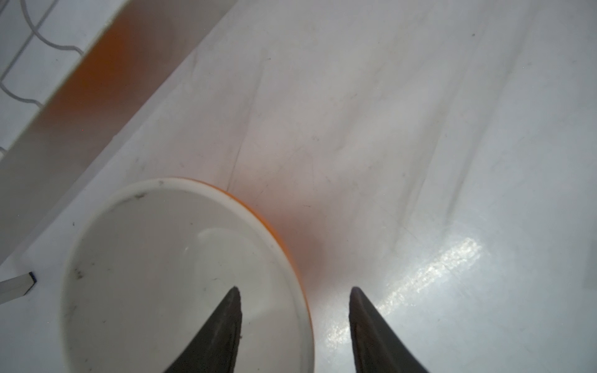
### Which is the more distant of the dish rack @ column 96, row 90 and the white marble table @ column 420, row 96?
the white marble table

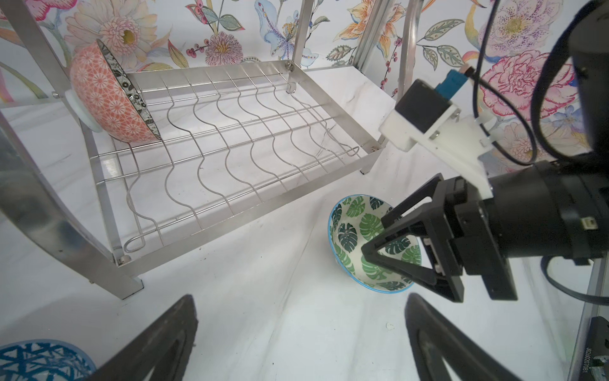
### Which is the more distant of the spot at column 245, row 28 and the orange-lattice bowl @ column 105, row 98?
the spot at column 245, row 28

